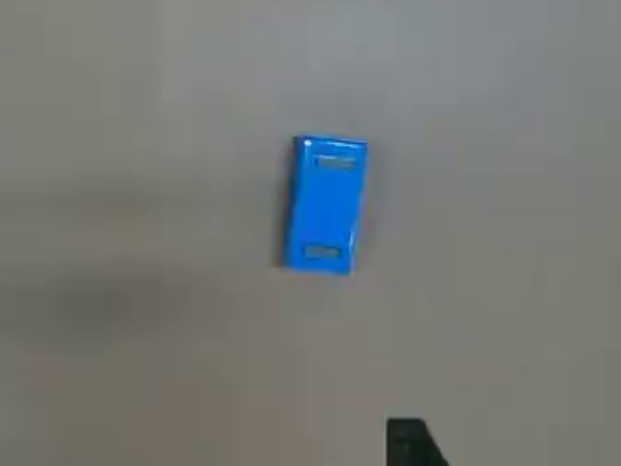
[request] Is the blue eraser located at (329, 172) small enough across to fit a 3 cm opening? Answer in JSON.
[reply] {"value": false}
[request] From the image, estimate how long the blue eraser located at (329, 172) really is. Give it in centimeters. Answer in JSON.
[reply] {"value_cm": 10.8}
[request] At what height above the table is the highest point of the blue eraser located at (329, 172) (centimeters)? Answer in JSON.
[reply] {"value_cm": 3.6}
